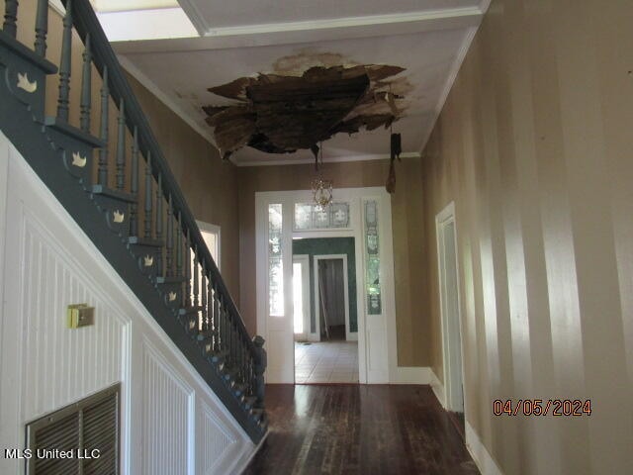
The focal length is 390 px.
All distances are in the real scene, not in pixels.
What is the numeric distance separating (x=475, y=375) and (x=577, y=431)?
1554 millimetres

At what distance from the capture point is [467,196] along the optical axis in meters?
3.05

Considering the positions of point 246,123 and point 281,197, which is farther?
point 281,197

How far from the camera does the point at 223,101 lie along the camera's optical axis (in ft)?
12.4

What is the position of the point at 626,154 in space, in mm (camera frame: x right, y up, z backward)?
(922, 246, -1168)

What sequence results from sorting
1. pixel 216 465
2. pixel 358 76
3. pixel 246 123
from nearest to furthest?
pixel 216 465
pixel 358 76
pixel 246 123

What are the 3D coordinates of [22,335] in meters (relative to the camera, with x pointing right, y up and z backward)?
(-0.98, -0.33, -1.31)

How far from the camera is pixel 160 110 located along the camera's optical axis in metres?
3.59

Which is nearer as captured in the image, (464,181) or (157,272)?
(157,272)

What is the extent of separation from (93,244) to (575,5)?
207cm

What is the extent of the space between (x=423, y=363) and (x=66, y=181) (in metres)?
4.96

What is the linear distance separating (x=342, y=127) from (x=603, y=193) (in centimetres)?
322

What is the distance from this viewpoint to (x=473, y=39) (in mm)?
2734

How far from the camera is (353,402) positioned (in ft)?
15.3

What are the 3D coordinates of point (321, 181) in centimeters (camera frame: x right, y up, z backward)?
(7, 73, -515)

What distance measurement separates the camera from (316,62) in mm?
3123

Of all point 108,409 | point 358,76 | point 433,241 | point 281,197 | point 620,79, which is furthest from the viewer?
point 281,197

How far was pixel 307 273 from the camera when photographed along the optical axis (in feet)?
31.4

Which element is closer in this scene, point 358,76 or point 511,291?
point 511,291

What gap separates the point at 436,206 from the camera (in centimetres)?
445

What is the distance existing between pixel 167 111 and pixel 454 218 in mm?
2841

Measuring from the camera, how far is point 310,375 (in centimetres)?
600

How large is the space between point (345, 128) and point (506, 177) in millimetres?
2379
